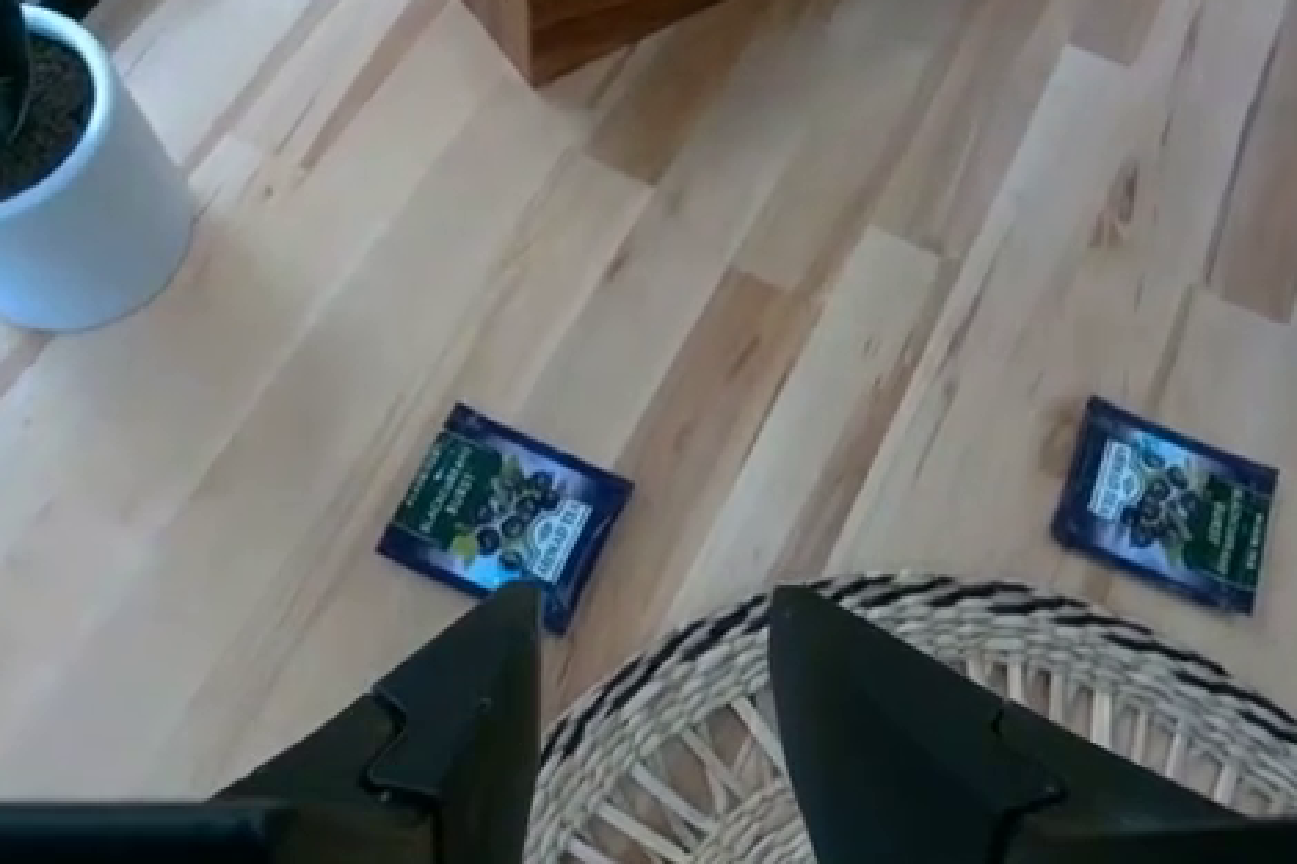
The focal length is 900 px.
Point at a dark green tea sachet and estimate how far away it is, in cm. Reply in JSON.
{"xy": [509, 509], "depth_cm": 33.7}
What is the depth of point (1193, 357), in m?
0.370
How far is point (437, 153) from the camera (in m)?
0.393
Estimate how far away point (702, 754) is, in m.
0.308
